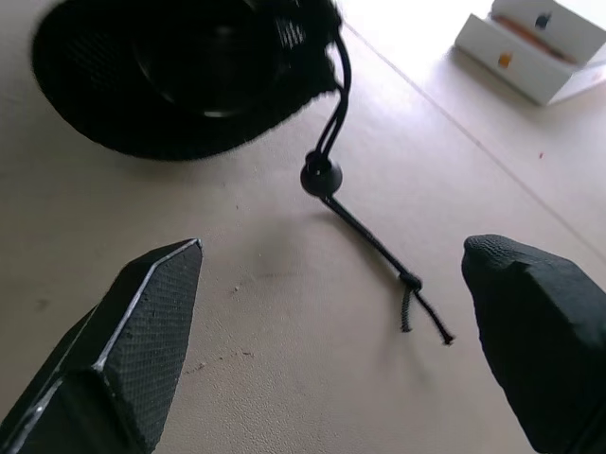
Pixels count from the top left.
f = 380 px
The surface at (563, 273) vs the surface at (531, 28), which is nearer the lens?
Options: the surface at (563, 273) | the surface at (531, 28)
the surface at (563, 273)
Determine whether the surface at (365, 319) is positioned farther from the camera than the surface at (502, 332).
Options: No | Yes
Yes
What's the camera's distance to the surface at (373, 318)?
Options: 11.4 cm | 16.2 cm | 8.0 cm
16.2 cm
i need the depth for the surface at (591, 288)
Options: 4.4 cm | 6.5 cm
6.5 cm
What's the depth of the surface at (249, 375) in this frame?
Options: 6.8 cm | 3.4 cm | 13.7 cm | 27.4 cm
13.7 cm
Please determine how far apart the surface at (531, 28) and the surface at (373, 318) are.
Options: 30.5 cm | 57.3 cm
30.5 cm
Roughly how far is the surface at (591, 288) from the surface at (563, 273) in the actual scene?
0.5 cm.
